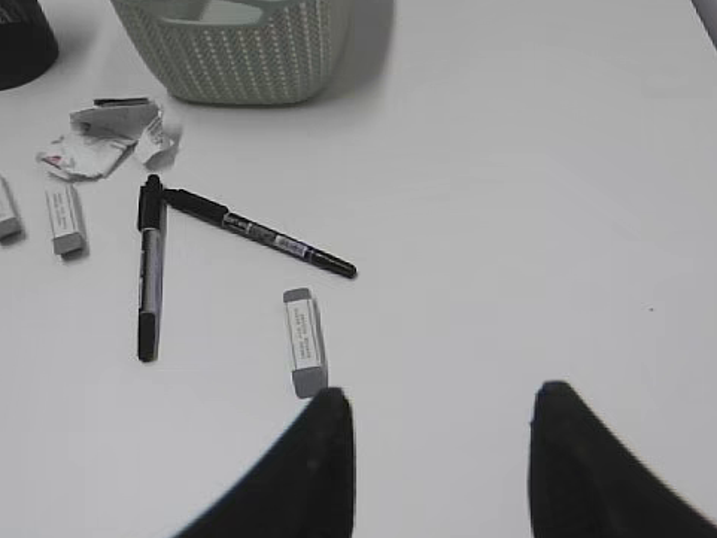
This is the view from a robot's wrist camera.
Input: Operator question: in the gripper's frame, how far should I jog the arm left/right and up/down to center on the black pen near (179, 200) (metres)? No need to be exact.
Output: 0.16 m left; 0.07 m down
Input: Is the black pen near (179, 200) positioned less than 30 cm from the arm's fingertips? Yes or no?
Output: no
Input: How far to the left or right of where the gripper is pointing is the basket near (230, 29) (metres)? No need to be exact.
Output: 0.13 m left
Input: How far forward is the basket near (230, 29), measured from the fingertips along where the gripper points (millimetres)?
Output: 394 mm
